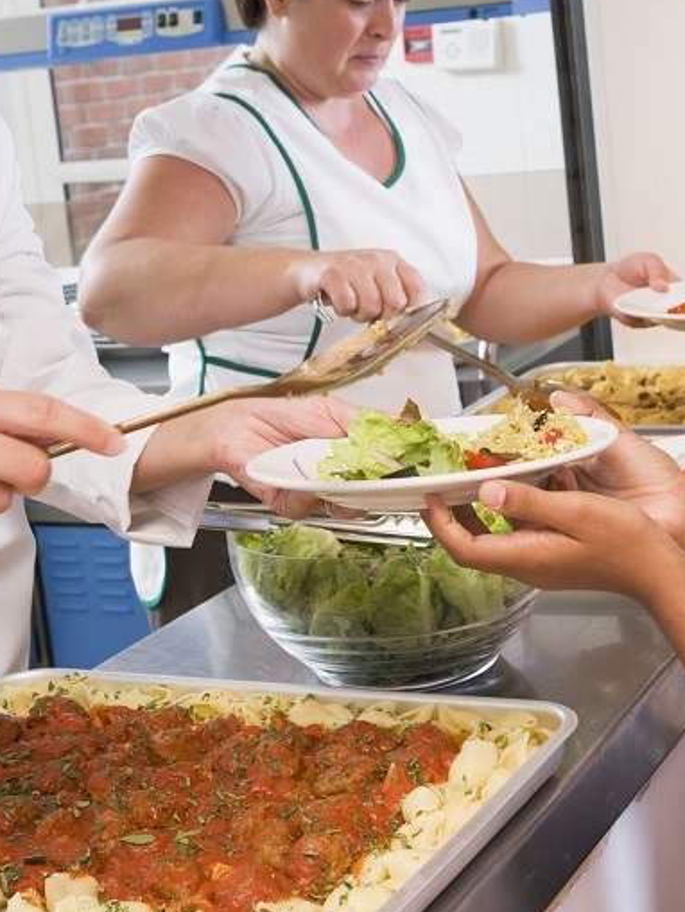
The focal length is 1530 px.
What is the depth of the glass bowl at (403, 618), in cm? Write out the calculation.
Edges: (229, 555), (537, 601)
True size ≈ 30.7 cm
Size in pixels = √((537 - 229)² + (601 - 555)²) = 311 px
Distance from the camera = focal length · true size / size in pixels = 1530 · 30.7 / 311 = 151.0 cm
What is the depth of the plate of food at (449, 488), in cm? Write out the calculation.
Edges: (258, 484), (618, 430)
True size ≈ 31.3 cm
Size in pixels = √((618 - 258)² + (484 - 430)²) = 364 px
Distance from the camera = focal length · true size / size in pixels = 1530 · 31.3 / 364 = 131.6 cm
